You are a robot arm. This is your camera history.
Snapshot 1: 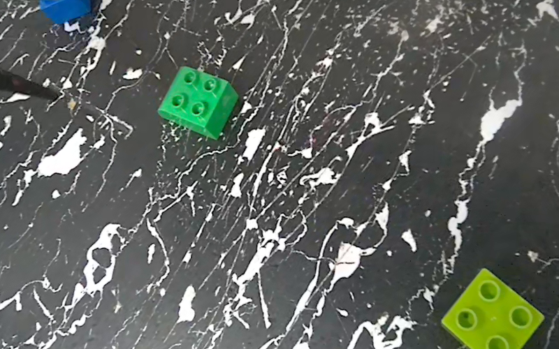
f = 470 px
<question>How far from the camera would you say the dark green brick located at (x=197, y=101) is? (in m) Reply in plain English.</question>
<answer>I'd say 0.30 m.</answer>
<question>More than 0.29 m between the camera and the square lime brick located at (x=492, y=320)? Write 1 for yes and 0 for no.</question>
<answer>0</answer>
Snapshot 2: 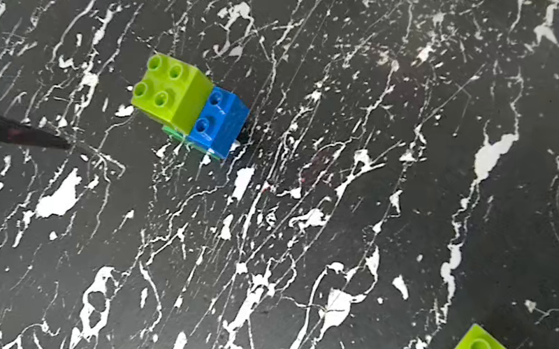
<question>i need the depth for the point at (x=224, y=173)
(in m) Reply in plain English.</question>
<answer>The point at (x=224, y=173) sits about 0.30 m away.</answer>
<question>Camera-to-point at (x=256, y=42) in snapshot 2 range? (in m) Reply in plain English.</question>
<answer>Around 0.32 m.</answer>
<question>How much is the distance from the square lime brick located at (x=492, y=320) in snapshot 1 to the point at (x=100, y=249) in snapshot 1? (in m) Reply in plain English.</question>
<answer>approx 0.24 m</answer>
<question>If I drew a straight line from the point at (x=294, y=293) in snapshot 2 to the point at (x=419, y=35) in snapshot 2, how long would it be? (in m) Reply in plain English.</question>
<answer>Estimated: 0.16 m.</answer>
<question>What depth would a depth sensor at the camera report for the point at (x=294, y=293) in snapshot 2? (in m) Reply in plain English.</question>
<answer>Depth: 0.26 m.</answer>
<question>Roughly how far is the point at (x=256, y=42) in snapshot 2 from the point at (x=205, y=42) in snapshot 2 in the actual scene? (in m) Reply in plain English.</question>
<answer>They're about 0.04 m apart.</answer>
